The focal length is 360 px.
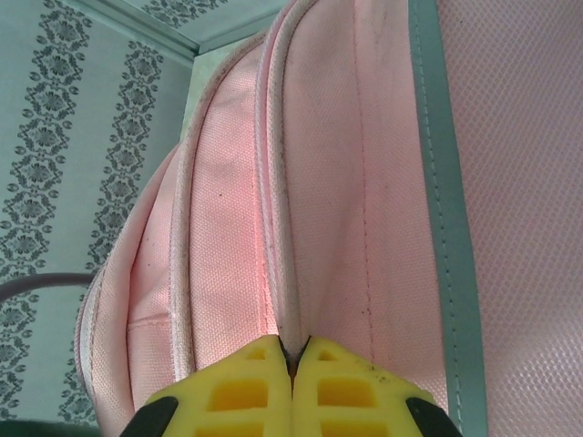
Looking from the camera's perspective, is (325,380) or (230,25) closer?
(325,380)

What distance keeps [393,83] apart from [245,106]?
0.050 meters

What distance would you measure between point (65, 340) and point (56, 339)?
0.014m

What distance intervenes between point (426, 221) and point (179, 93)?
738mm

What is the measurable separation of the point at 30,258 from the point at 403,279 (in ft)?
2.198

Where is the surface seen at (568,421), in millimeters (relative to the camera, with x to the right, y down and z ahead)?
(69, 49, 88)

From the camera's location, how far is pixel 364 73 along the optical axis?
116mm

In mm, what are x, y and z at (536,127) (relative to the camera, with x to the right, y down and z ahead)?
(69, -27, 100)

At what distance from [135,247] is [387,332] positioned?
10.8 centimetres

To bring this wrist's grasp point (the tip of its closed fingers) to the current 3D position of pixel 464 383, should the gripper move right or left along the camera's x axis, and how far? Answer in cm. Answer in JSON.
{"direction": "right", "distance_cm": 4.5}

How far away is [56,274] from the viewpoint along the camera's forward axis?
0.616m

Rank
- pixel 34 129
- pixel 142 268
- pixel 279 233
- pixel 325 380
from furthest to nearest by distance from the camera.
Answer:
pixel 34 129, pixel 142 268, pixel 279 233, pixel 325 380

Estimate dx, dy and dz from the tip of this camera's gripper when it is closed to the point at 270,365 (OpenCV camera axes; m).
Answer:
(-0.005, -0.005, -0.018)

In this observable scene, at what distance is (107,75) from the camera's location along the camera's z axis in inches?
25.08

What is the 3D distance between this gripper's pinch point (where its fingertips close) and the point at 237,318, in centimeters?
2.8

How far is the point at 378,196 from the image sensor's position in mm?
112

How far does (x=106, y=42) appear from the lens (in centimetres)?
62.8

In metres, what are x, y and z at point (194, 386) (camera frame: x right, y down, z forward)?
(-0.018, 0.031, 0.067)

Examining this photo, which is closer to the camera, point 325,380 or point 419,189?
point 325,380

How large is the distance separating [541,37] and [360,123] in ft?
0.182

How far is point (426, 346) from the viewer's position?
10.0 centimetres

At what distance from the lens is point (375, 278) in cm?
10.8

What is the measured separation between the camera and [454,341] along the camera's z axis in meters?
0.096

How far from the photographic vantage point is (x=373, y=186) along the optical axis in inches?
4.45

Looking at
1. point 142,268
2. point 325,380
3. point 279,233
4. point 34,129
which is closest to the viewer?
point 325,380

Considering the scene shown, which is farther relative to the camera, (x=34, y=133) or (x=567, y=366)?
(x=34, y=133)

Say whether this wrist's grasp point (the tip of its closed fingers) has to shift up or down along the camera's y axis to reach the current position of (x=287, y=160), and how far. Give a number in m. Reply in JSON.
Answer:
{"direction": "up", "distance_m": 0.052}
